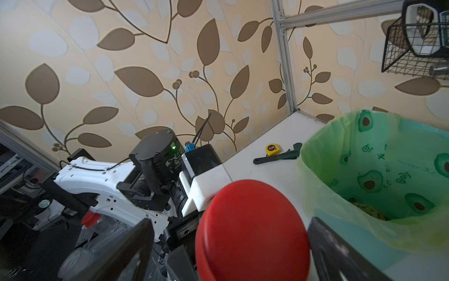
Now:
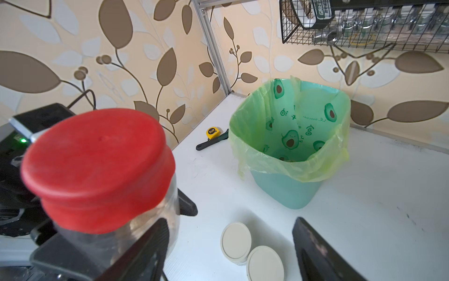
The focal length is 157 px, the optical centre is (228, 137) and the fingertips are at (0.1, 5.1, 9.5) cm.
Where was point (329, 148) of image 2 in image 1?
[445, 219]
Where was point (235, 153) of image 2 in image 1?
[303, 185]
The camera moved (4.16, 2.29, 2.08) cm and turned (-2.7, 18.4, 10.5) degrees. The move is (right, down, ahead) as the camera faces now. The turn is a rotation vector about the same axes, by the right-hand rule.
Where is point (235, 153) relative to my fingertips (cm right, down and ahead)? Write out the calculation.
In image 1: (303, 185)
Lens distortion: small
With the camera's turn undone = (303, 185) rotated by (2.7, -18.4, -10.5) degrees = (253, 164)
Shift in x = 253 - 235 = 18 px
Pixels from centre = 253 - 228 = 25 px
Depth = (focal length * move right - pixels from centre * move ahead) / shift = (157 * 4.16 - 25 * 2.08) / 18 = (653.12 - 52) / 18 = 601.12 / 18 = 33.4 cm
Right of the camera ~ 1.6 cm
Down from the camera ~ 3.1 cm
Offset = (right, down, depth) - fingertips = (1.6, 3.1, 33.4) - (0.1, 5.1, 9.5) = (1.5, -2.0, 23.9) cm
Between the fingers? no
